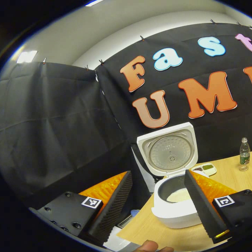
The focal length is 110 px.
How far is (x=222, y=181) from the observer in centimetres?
34.5

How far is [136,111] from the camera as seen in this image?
1.01 metres

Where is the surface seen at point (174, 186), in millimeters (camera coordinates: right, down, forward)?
(211, 333, 426)

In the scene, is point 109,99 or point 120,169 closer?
point 120,169

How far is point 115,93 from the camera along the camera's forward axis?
1.10 metres

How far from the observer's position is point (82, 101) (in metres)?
0.92

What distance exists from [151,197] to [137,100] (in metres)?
0.84

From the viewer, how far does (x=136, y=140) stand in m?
1.07

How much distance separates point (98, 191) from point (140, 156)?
1.04 metres

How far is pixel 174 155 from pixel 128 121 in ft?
2.32

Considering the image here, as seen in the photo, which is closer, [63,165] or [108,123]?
[63,165]

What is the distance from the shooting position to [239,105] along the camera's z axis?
1.403ft

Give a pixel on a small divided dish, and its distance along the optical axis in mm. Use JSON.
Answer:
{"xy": [204, 169], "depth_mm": 534}

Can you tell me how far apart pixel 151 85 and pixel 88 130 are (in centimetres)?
63.9

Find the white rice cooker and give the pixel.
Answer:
[172, 205]

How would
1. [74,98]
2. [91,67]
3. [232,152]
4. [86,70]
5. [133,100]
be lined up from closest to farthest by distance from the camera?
[232,152] → [74,98] → [133,100] → [86,70] → [91,67]

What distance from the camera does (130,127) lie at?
107.5cm

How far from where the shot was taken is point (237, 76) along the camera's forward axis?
15.08 inches

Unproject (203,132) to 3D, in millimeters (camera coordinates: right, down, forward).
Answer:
(536, 56, 640)
